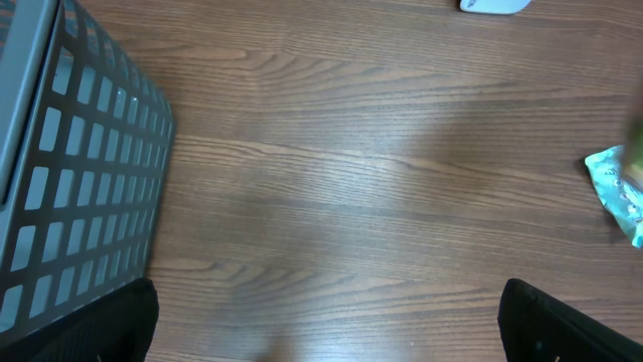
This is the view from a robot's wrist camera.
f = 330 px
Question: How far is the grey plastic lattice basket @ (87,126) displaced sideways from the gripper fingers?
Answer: 167 millimetres to the left, more or less.

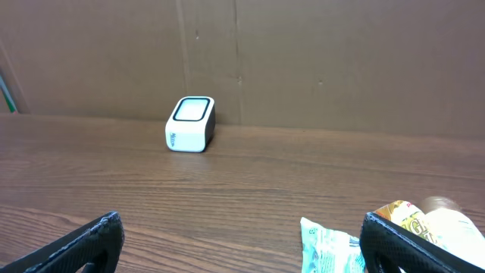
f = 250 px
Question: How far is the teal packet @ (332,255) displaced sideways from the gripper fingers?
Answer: 97 millimetres to the right, more or less.

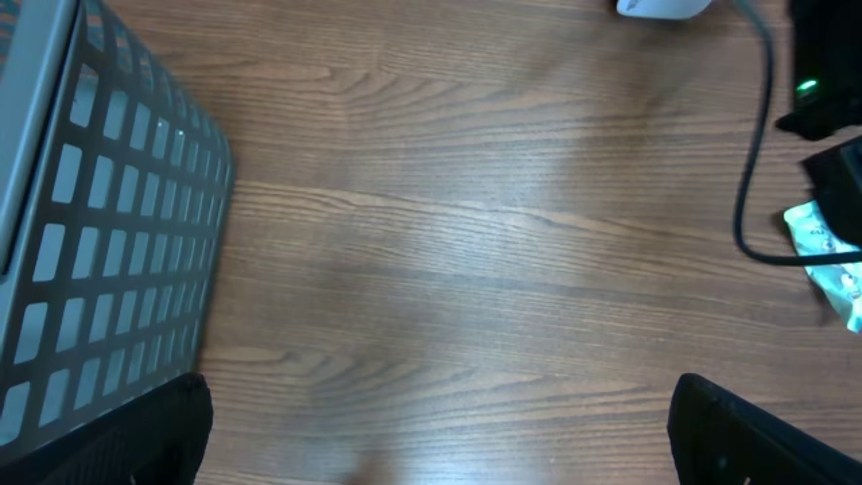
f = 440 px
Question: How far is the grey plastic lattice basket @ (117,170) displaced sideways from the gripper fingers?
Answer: 167 millimetres to the left, more or less.

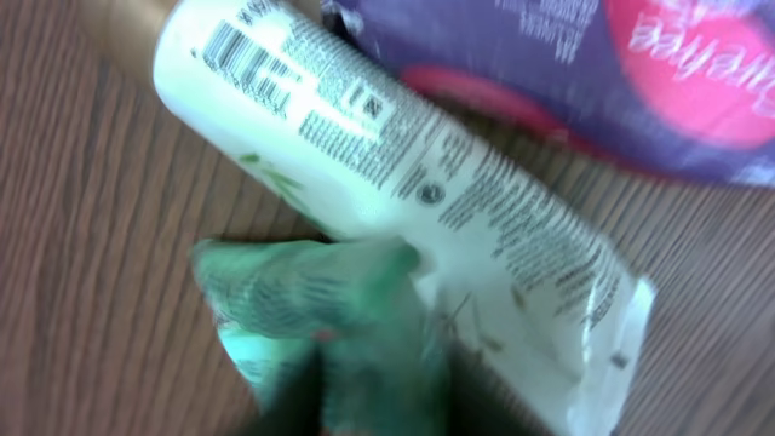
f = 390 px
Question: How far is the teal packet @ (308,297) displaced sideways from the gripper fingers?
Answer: 19 millimetres to the left, more or less.

